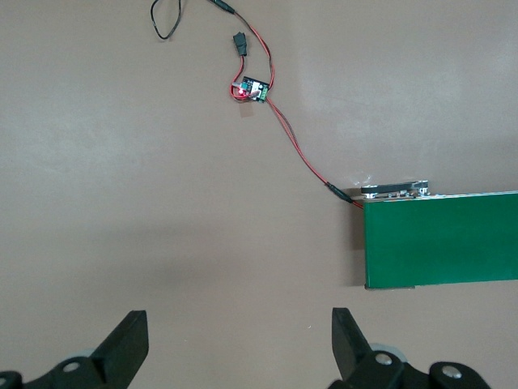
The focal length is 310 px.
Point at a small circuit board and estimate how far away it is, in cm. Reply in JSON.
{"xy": [257, 88], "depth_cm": 56.0}
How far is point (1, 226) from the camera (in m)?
0.615
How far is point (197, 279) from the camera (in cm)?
61.4
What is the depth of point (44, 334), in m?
0.639
